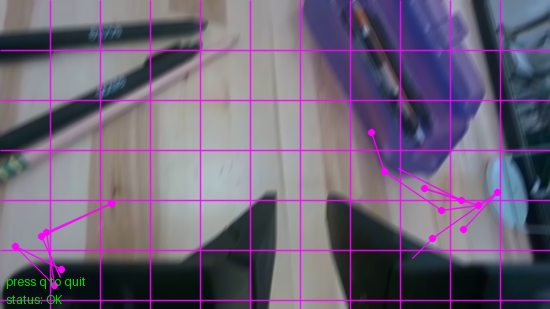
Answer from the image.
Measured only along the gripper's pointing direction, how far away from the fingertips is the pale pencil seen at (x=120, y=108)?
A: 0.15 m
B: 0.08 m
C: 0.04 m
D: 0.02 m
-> B
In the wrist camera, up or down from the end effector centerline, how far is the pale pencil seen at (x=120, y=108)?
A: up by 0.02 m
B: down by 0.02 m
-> A
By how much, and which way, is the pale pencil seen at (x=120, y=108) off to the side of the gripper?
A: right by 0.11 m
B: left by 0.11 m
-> B
